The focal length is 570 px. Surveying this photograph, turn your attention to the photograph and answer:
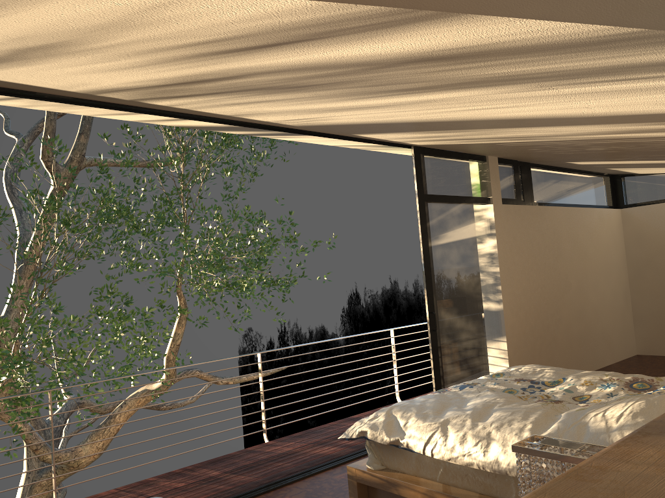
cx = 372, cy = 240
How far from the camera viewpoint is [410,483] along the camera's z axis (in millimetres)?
2985

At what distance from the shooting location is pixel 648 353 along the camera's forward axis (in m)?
7.60

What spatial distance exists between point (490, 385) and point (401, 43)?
7.94 feet

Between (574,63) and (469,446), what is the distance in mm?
1808

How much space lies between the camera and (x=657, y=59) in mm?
2140

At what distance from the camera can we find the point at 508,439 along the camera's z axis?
105 inches

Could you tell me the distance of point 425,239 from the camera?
508 cm

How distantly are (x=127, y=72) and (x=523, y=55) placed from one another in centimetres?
171

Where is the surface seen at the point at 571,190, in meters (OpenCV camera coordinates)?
(2.48, -0.62, 7.14)

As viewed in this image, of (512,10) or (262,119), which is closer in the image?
(512,10)

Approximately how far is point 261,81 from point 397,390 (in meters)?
4.25

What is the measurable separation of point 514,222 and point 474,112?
9.45ft

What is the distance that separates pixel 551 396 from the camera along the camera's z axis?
11.0ft

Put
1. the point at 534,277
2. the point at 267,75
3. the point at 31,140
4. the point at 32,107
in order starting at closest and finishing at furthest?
the point at 267,75 → the point at 32,107 → the point at 534,277 → the point at 31,140

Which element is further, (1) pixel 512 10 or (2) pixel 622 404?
(2) pixel 622 404

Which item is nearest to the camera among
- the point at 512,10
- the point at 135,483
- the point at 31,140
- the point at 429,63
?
the point at 512,10

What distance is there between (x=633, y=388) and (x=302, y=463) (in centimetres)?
240

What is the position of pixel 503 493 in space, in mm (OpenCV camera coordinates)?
(607, 1179, 2667)

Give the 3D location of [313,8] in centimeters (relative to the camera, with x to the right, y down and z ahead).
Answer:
(-17, -68, 168)

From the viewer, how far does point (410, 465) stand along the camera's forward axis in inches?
122

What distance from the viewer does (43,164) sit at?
10.5 m

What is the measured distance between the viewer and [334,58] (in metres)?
2.23

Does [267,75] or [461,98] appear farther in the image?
[461,98]
